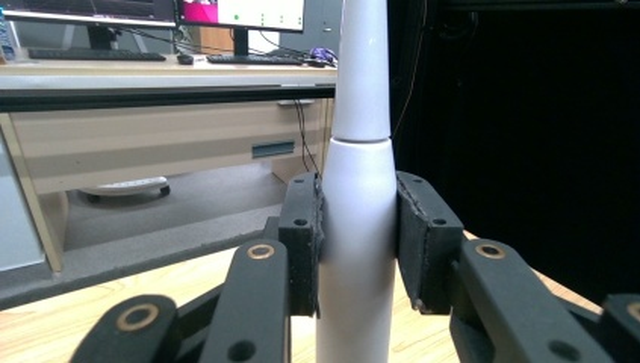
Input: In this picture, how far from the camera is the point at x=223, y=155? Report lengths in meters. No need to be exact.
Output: about 1.39 m
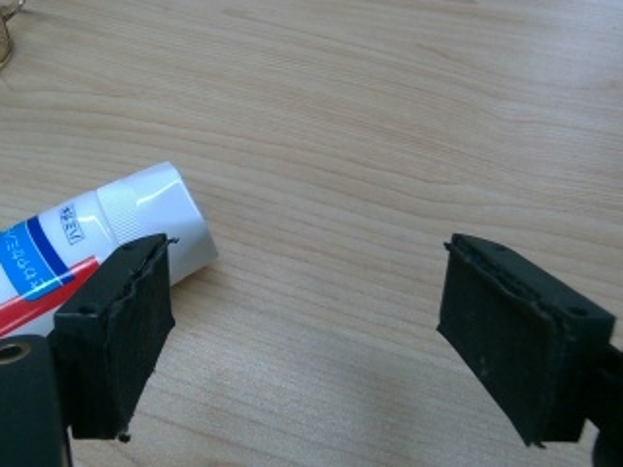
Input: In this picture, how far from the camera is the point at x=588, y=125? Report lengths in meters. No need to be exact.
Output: about 0.20 m
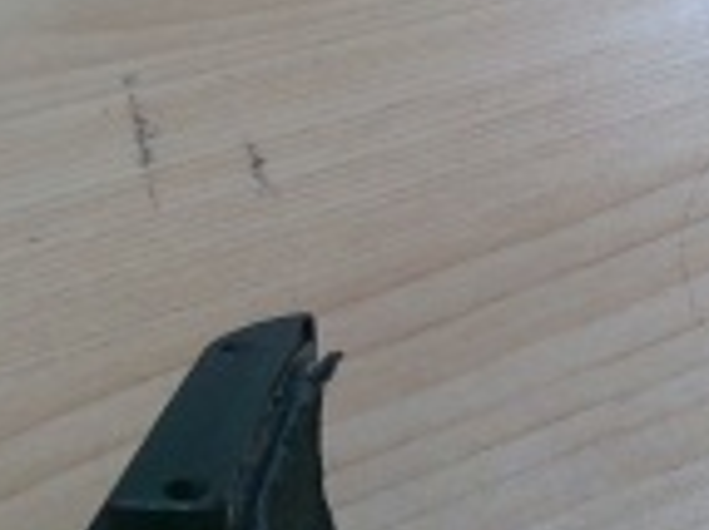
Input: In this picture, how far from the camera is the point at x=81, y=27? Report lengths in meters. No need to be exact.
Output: about 0.26 m
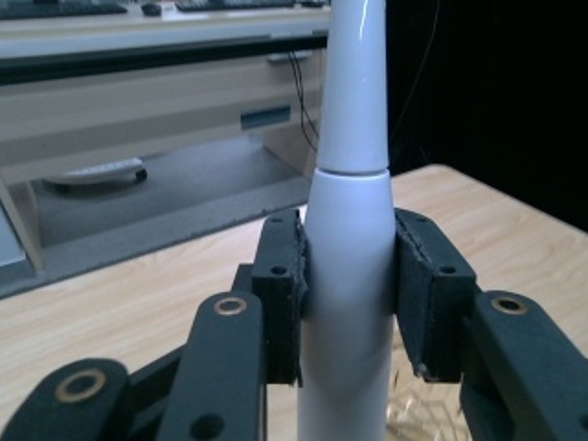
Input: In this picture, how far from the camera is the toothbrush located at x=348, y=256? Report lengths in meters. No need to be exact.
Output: about 0.09 m
